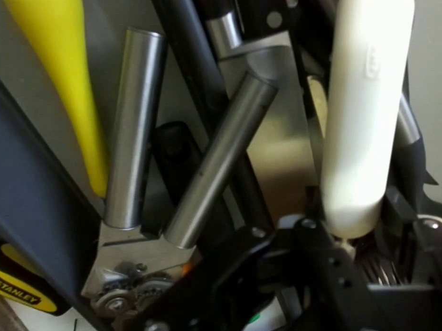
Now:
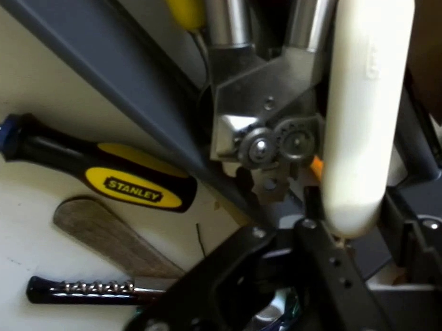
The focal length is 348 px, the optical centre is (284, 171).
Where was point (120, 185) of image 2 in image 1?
[4, 285]
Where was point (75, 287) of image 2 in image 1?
out of view
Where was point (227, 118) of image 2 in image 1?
[103, 270]
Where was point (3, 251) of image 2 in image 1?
out of view
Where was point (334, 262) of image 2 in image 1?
on the gripper
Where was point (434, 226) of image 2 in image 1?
on the gripper
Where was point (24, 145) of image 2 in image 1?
out of view
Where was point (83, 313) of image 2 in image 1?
out of view
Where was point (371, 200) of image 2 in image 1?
moved
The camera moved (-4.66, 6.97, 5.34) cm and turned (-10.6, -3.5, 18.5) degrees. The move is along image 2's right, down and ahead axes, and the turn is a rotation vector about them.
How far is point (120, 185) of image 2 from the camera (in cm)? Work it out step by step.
Same point in image 1: (4, 285)
Lens distortion: small
Without the rotation = (4, 285) rotated by (10.6, 3.5, -18.5) degrees = (87, 285)
Shift in y = 285 - 185 = 100 px
Pixels from centre = 285 - 171 = 114 px
Depth = (focal length * move down - pixels from centre * move ahead) / shift = (348 * 6.97 - 114 * 5.34) / 100 = (2425.56 - 608.76) / 100 = 1816.8 / 100 = 18.2 cm
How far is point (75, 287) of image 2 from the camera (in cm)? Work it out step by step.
Same point in image 1: out of view, so can't triangulate
Depth by eye ~ 22.8 cm
